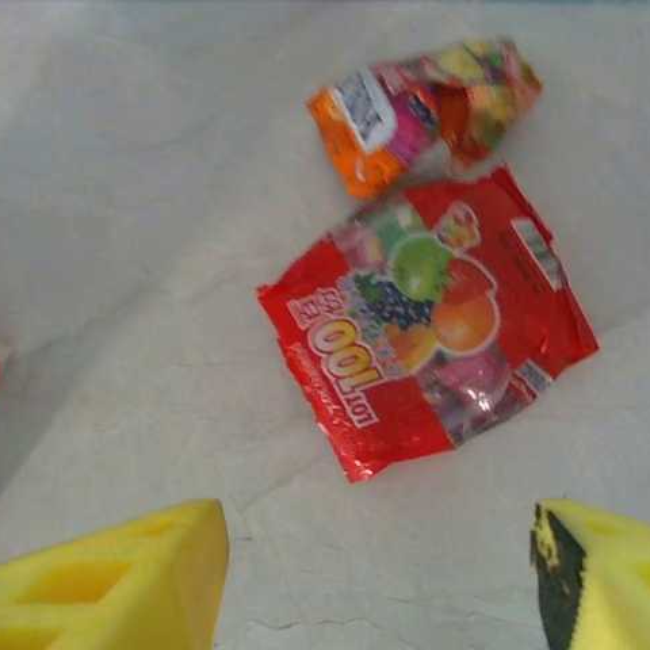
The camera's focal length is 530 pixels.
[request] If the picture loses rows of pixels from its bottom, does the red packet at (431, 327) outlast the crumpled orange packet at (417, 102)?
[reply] no
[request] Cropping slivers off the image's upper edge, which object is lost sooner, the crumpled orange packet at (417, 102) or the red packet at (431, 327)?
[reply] the crumpled orange packet
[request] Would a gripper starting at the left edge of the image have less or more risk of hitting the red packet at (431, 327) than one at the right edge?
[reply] less
